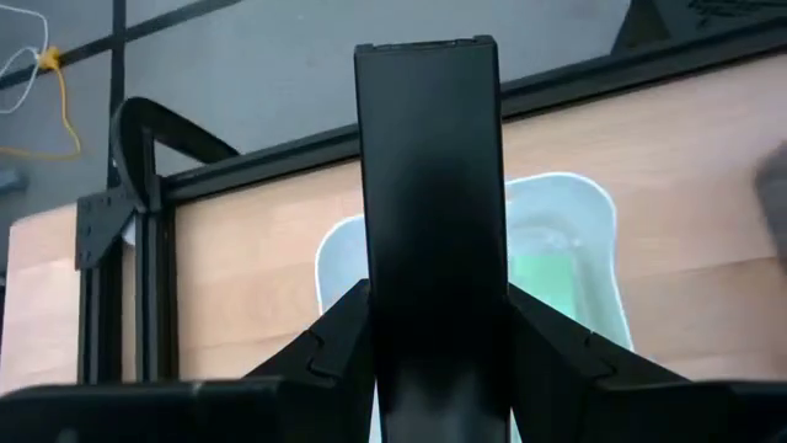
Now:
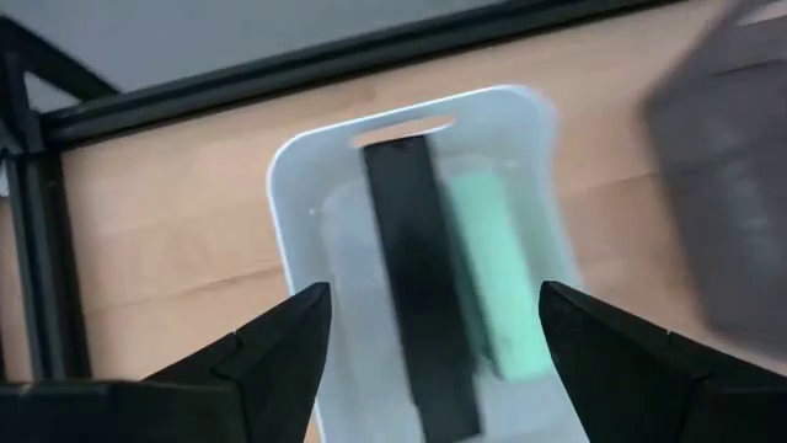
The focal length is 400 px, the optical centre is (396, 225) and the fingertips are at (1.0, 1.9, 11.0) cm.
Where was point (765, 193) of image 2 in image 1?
out of view
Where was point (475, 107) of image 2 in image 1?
[538, 189]
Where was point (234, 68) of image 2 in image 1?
[327, 133]
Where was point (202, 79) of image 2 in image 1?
[300, 143]
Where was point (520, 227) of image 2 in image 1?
[588, 303]
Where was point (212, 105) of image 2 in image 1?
[299, 168]
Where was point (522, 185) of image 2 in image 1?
[589, 264]
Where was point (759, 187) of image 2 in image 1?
out of view
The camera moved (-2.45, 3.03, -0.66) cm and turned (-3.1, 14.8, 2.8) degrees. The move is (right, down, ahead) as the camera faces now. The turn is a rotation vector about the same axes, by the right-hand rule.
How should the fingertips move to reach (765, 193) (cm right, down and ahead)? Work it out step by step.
Match in image 1: out of view, so can't triangulate
Depth by eye ≈ 20.7 cm
Right of the camera ≈ 19.4 cm
Down from the camera ≈ -1.7 cm
From the fingertips = (right, down, depth) − fingertips = (19.4, -1.7, 20.7) − (1.0, 1.9, 11.0) = (18.4, -3.6, 9.7) cm
Would the fingertips close on that exact spot? no
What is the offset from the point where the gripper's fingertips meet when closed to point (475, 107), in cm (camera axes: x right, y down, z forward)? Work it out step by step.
Match in image 1: (538, 189)
Lens distortion: small
Without the rotation = (538, 189) rotated by (3.1, -14.8, -2.8) degrees = (427, 165)
Disparity in y = 165 − 107 = 58 px
Pixels from centre = 165 − 225 = -60 px
Depth = (focal length × move down − pixels from centre × move ahead) ÷ disparity = (400 × 3.03 − (-60) × (-0.66)) ÷ 58 = (1212 − 39.6) ÷ 58 = 1172.4 ÷ 58 = 20.2 cm
Right of the camera = (x − centre x) × depth ÷ focal length = (475 − 396) × 20.2 ÷ 400 = 4.0 cm
Down from the camera = (y − centre y) × depth ÷ focal length = (107 − 225) × 20.2 ÷ 400 = -6.0 cm
From the fingertips = (right, down, depth) − fingertips = (4.0, -6.0, 20.2) − (1.0, 1.9, 11.0) = (3.0, -7.9, 9.2) cm
Would the fingertips close on that exact spot? no
